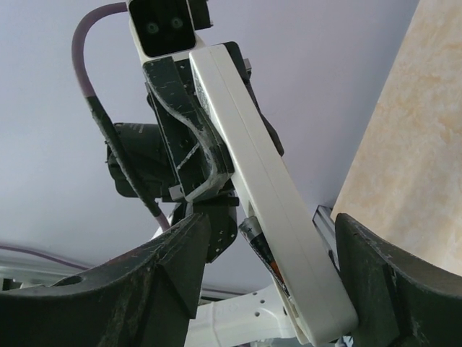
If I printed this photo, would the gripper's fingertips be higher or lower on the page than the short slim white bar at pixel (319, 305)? higher
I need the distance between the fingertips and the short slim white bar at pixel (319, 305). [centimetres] 5.0
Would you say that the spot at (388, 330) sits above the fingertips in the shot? no
